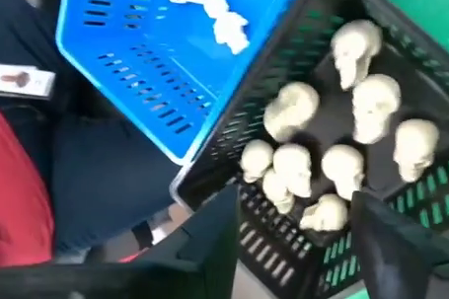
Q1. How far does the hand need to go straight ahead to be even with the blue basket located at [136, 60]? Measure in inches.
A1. Around 5.1 inches forward.

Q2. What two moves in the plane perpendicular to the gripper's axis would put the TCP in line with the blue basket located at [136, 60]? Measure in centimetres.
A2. It's 9.8 centimetres left and 3.6 centimetres up in the gripper's frame.

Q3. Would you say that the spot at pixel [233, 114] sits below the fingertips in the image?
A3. No.

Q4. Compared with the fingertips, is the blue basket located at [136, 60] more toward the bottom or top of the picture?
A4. The blue basket located at [136, 60] is nearer the top of the picture than the fingertips.

